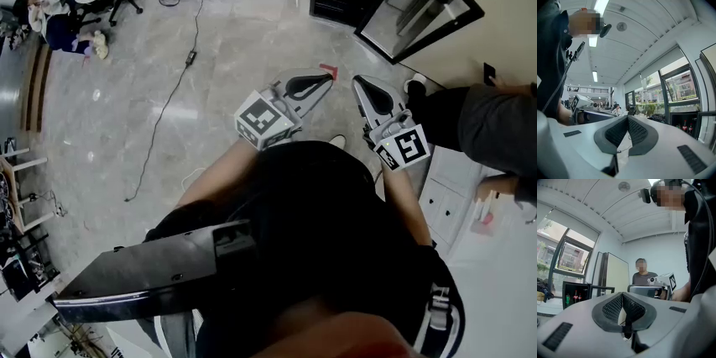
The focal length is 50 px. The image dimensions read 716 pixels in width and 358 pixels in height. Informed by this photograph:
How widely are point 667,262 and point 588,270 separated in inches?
89.62

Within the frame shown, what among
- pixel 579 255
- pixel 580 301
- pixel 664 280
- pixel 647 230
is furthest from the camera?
pixel 647 230

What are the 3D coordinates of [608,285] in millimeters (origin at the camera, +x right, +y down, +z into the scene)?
(-381, 364, 1078)

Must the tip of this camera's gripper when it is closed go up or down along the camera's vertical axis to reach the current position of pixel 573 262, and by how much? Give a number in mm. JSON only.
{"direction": "up", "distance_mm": 224}

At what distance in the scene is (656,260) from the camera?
1.521 metres

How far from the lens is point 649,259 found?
5.349 feet

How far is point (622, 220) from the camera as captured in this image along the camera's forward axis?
56.42 inches

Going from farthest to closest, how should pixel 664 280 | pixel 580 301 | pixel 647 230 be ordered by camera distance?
pixel 647 230 → pixel 580 301 → pixel 664 280

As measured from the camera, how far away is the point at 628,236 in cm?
213.4

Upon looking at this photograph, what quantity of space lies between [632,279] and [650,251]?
113.3cm

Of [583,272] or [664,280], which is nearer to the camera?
[664,280]

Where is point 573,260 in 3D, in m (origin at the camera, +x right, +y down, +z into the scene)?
(-1.470, -0.241, 1.055)

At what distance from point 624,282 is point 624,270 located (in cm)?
39.0

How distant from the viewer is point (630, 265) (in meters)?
1.923

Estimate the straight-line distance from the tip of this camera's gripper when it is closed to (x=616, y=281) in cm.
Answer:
123.4

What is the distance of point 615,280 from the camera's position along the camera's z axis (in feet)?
4.169

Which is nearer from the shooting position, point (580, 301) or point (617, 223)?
point (580, 301)

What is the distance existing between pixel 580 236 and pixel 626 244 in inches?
70.87

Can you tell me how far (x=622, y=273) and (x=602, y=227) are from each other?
170.7 cm

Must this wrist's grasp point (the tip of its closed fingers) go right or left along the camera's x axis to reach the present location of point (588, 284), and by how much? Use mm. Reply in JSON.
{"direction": "left", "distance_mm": 554}

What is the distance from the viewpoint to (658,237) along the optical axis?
1.621m

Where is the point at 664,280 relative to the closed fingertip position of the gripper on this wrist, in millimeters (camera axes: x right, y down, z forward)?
(139, -10, 58)

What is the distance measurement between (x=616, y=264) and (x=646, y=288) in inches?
52.28

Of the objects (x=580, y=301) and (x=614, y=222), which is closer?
(x=580, y=301)

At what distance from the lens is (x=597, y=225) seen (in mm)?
1260

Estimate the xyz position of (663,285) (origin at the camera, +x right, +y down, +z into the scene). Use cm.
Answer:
(12.9, 5.8, 15.9)

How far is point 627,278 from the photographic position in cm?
173.2
